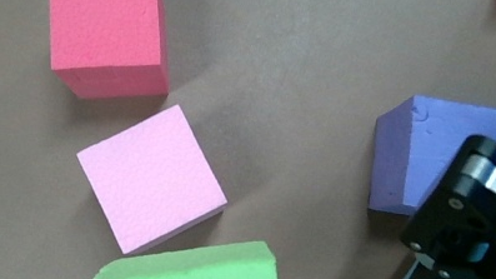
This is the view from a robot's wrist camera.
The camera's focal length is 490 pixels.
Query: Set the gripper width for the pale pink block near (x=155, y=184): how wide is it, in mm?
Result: Approximately 59 mm
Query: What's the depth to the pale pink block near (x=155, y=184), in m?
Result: Approximately 0.254 m
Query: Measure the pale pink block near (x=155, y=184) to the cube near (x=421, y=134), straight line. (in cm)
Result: Approximately 14.7 cm
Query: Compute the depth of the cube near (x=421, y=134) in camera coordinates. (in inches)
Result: Approximately 10.4 in
